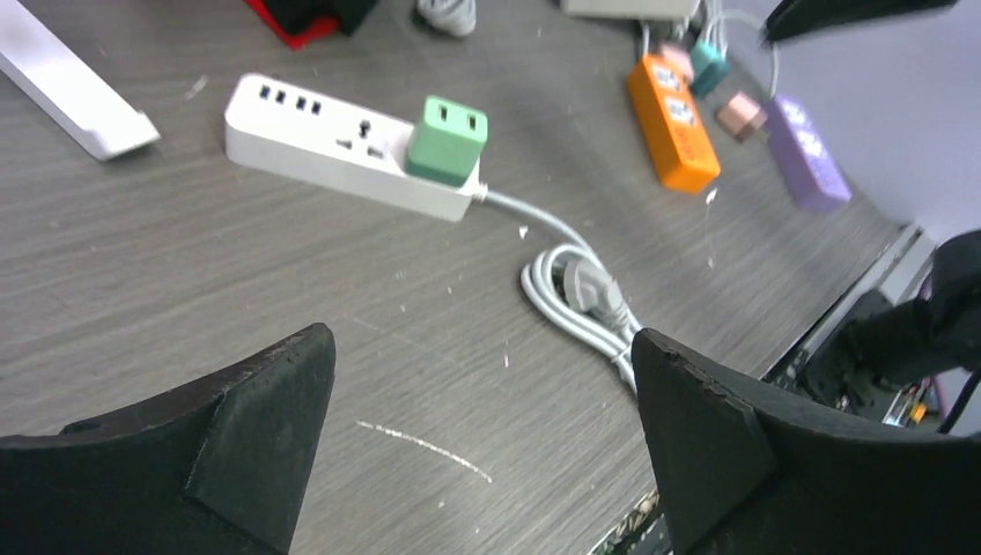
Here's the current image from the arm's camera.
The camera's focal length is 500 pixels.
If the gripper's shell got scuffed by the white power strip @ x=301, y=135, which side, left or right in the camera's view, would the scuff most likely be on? Left.
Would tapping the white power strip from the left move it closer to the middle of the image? Yes.
